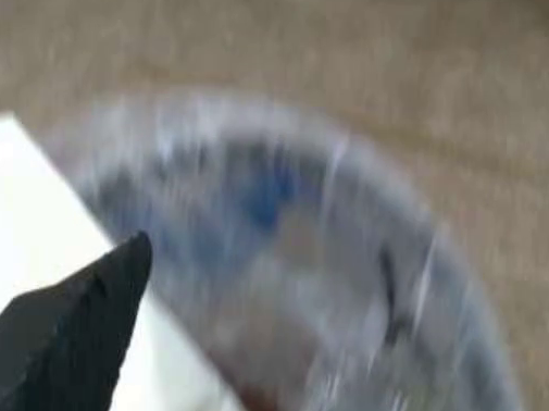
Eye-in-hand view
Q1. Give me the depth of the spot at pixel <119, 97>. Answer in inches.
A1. 41.3 in

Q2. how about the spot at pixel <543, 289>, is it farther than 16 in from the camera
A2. yep

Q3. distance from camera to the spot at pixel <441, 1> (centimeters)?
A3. 116.5 cm

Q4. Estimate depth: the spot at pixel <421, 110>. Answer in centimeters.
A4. 94.4 cm

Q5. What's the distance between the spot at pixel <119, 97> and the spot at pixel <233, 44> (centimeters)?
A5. 24.4 cm

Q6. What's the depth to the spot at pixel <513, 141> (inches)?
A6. 34.3 in

